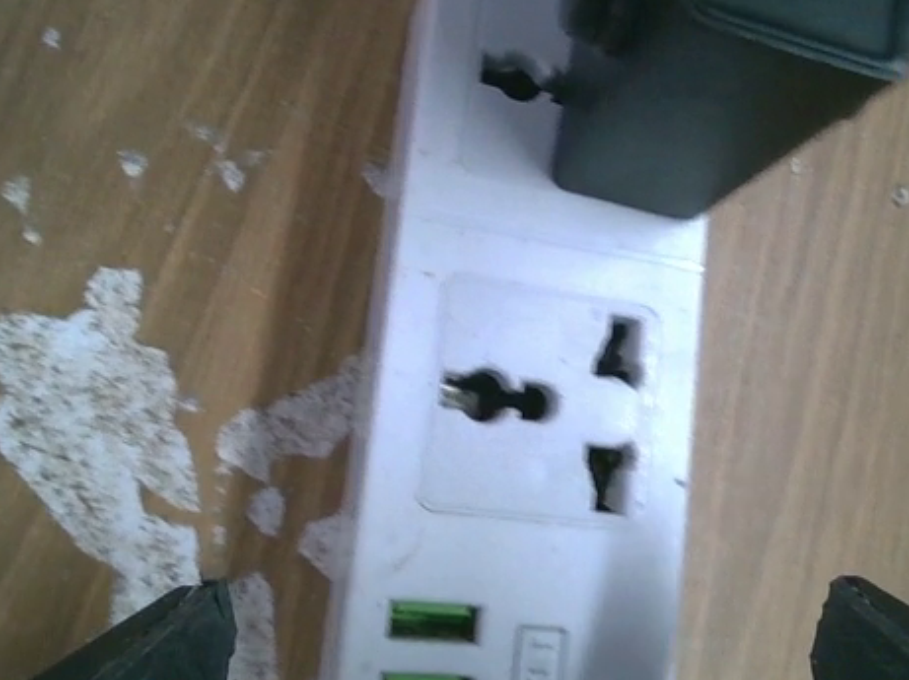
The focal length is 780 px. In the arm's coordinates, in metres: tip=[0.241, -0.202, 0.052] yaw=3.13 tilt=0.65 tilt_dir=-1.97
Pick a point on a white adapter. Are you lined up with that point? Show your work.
White adapter: at (507, 608)
Spot straight below the gripper: (498, 616)
Offset right in the image: about 0.002 m
Offset up in the image: about 0.001 m
Image right, in the arm's axes = (cos(yaw), sin(yaw)) = (cos(3.13), sin(3.13)) = (-1.000, 0.012)
Image up, in the arm's axes = (-sin(yaw), cos(yaw)) = (-0.012, -1.000)
Move = offset right * image right + offset up * image up = 0.002 * (-1.000, 0.012) + 0.001 * (-0.012, -1.000) = (-0.002, -0.001) m
Target = tip + move = (0.241, -0.202) + (-0.002, -0.001) = (0.239, -0.203) m
Distance to move = sqrt((-0.002)^2 + (-0.001)^2) = 0.002 m
Lined up (within 0.02 m)? 0.002 < 0.02, so yes
